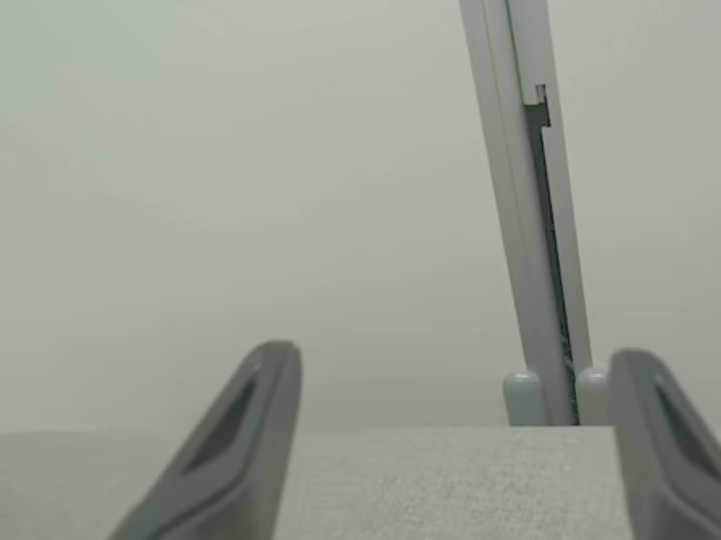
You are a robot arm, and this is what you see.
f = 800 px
How big is the depth gap between the surface at (x=404, y=124) and the surface at (x=165, y=508)?
(A) 34.5 cm
(B) 61.9 cm
Answer: (B)
How big is the depth gap between the surface at (x=392, y=394) and the surface at (x=689, y=263)?
(A) 31.9 cm
(B) 9.9 cm
(C) 17.8 cm
(D) 5.5 cm
Answer: (C)
How big is the depth gap between the surface at (x=494, y=468) and the surface at (x=670, y=481)?
(A) 66.8 cm
(B) 32.0 cm
Answer: (B)
How long would a straight line from the surface at (x=583, y=352) to the surface at (x=689, y=263) be?
(A) 13.1 cm
(B) 25.1 cm
(C) 6.8 cm
(D) 3.5 cm
Answer: (A)
Depth to the surface at (x=583, y=352), please.
(A) 575.6 cm
(B) 71.1 cm
(C) 142.7 cm
(D) 286.6 cm
Answer: (B)
Any idea how far the surface at (x=404, y=124) is from the surface at (x=392, y=394)?
(A) 58.6 cm
(B) 28.0 cm
(C) 13.4 cm
Answer: (B)
